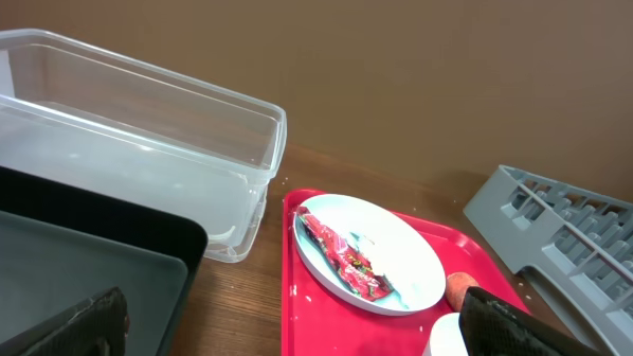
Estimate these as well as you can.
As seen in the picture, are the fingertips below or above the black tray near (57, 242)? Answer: below
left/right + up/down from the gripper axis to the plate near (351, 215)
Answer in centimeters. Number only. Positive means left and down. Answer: [-7.3, +16.7]
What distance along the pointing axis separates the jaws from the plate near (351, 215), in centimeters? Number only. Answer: 32.2
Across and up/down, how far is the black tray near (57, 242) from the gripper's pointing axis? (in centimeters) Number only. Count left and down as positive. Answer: [+20.0, +9.7]
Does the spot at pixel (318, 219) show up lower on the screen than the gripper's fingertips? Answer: no
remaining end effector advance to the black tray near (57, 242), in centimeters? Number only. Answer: 16.3
